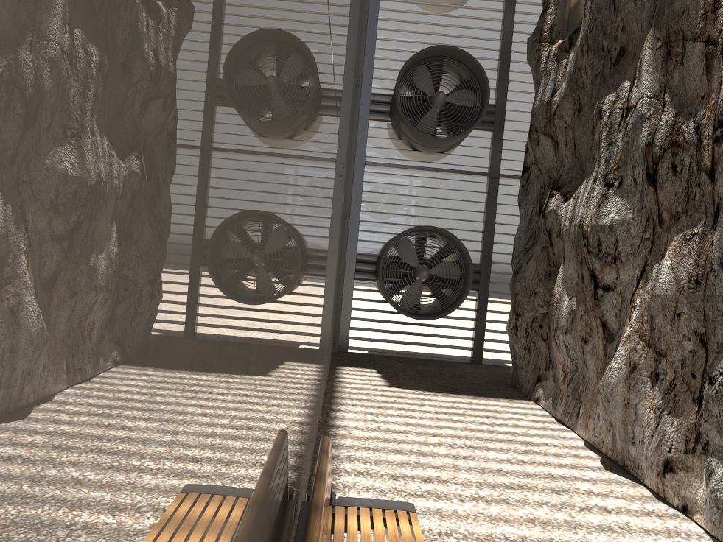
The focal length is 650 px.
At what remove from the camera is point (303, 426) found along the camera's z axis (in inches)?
123

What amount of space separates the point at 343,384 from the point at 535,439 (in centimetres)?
301

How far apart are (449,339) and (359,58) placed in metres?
5.44

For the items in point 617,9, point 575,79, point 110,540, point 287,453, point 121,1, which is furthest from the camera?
point 575,79

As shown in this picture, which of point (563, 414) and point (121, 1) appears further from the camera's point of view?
point (563, 414)

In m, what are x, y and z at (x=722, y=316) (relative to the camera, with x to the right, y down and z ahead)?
(2.65, 0.33, 4.81)

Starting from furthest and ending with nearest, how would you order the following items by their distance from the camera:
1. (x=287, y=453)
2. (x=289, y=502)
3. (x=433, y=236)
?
1. (x=433, y=236)
2. (x=289, y=502)
3. (x=287, y=453)

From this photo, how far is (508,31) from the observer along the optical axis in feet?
40.6

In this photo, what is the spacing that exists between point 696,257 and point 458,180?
7384 mm

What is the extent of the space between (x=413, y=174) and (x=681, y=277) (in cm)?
759

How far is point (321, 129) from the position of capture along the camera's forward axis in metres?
2.45

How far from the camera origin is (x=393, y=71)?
40.9ft

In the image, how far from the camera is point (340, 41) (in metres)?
3.41

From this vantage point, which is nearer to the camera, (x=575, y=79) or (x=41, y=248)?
(x=41, y=248)

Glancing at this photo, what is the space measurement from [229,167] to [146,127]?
0.31 metres

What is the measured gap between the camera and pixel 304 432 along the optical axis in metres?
3.33

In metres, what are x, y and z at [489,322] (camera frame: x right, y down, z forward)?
(2.46, 1.00, 12.55)

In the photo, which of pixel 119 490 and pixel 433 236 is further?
pixel 433 236

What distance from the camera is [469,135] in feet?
41.0

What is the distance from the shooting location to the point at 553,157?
9393 mm

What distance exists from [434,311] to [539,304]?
2505 millimetres

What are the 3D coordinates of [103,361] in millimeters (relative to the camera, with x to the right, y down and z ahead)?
(-162, 57, 409)

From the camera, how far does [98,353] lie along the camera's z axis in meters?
0.40
